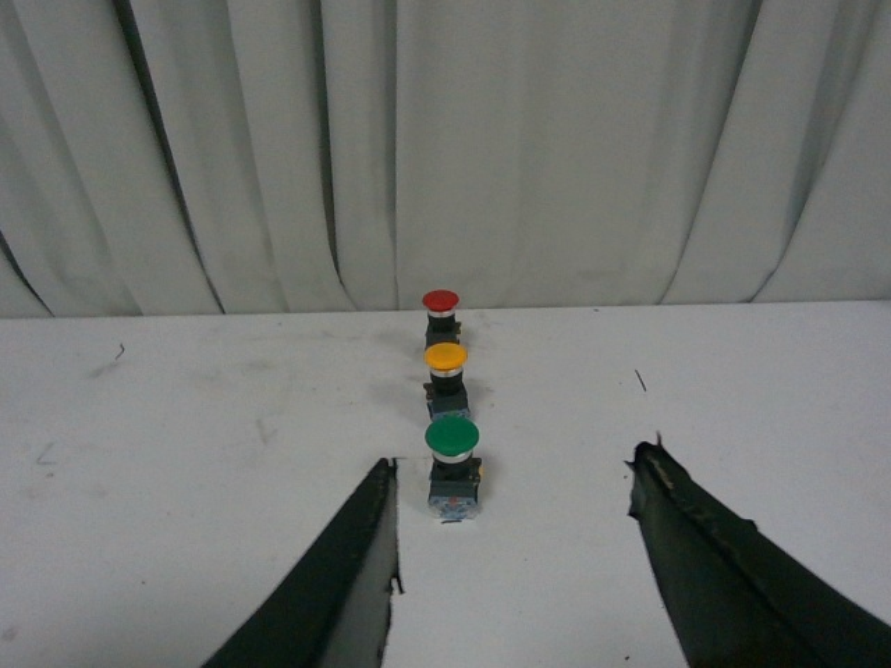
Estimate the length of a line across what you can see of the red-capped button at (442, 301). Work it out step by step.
True size ≈ 3.8 cm
Edge pixels: (422, 301), (458, 301)
Apparent size = 458 − 422 = 36 px
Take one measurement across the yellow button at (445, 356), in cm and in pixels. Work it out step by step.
True size ≈ 3.6 cm
Edge pixels: (425, 356), (467, 356)
Apparent size = 467 − 425 = 42 px
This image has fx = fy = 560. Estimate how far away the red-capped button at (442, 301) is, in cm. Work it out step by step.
Distance = focal length × true size ÷ apparent size = 560 × 3.8 ÷ 36 = 59.1 cm
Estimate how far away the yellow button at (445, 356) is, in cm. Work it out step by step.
Distance = focal length × true size ÷ apparent size = 560 × 3.6 ÷ 42 = 48.0 cm
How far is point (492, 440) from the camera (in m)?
0.50
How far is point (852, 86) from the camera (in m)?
0.54
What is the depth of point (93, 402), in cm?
57.5
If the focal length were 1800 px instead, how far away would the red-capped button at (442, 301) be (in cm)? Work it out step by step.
Distance = focal length × true size ÷ apparent size = 1800 × 3.8 ÷ 36 = 190.0 cm
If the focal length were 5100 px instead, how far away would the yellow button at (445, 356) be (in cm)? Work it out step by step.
Distance = focal length × true size ÷ apparent size = 5100 × 3.6 ÷ 42 = 437.1 cm
